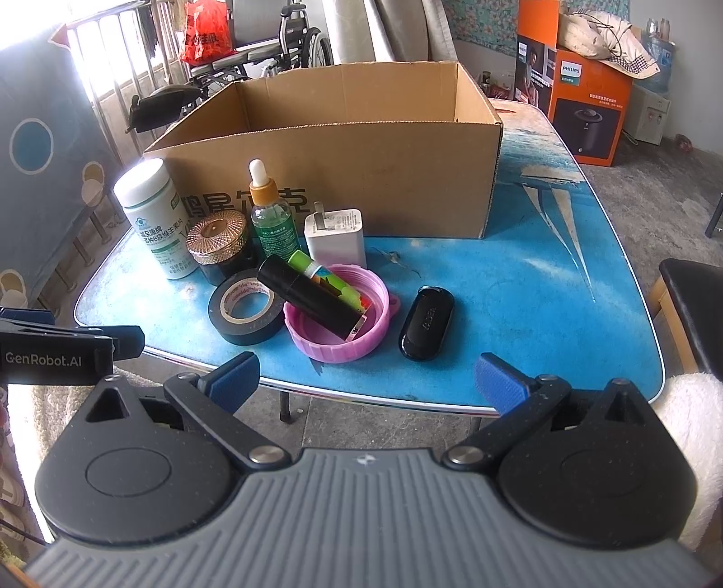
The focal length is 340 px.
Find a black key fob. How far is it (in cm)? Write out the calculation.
Pixel: (427, 324)
Edge pixels: (406, 317), (446, 330)
Apparent span = √((446 - 406)² + (330 - 317)²) = 42 px
True span ≈ 3.0 cm
Depth = focal length × true span / apparent span = 340 × 3.0 / 42 = 24.3 cm
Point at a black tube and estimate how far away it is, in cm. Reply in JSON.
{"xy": [312, 296], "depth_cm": 22.8}
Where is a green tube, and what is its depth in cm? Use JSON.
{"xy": [330, 283], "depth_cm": 24.0}
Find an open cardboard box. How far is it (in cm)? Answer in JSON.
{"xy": [362, 177], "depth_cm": 26.9}
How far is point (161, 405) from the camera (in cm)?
7.2
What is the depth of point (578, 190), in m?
0.363
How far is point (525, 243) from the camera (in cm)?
30.2
